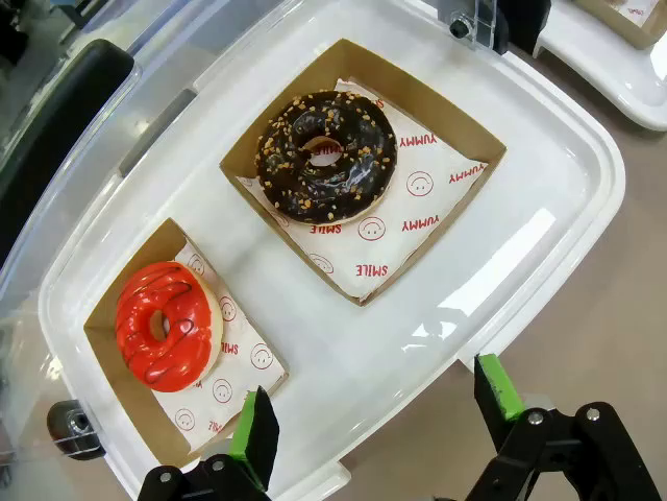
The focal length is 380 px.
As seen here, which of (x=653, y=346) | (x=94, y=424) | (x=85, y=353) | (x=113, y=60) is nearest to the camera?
(x=113, y=60)

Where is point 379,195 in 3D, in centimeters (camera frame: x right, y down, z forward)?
(2.9, -3.7, 23.3)

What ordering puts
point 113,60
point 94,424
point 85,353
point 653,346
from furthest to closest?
point 85,353
point 94,424
point 653,346
point 113,60

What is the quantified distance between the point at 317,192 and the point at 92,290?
235 millimetres

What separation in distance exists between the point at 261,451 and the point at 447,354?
0.146 metres

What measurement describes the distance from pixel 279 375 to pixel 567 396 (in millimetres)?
196

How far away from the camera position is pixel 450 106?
0.744 ft

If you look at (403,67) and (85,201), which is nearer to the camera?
(403,67)

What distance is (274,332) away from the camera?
0.252 metres

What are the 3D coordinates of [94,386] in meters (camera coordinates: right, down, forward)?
(-0.208, 0.114, 0.270)

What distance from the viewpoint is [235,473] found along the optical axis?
0.263ft

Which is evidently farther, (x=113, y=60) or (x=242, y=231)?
(x=242, y=231)

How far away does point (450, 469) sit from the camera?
219 millimetres

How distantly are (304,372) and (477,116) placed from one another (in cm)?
21.3

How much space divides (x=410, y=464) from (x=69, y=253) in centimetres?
35.0

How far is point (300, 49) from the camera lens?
280mm

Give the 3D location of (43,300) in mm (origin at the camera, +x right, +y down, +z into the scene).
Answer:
(-287, 44, 295)

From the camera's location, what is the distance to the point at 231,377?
251 millimetres

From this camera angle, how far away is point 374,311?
9.44 inches

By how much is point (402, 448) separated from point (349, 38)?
12.19 inches

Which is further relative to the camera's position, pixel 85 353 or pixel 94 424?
pixel 85 353

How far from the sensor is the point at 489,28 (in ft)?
0.672

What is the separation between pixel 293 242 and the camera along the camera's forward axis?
25.1 centimetres
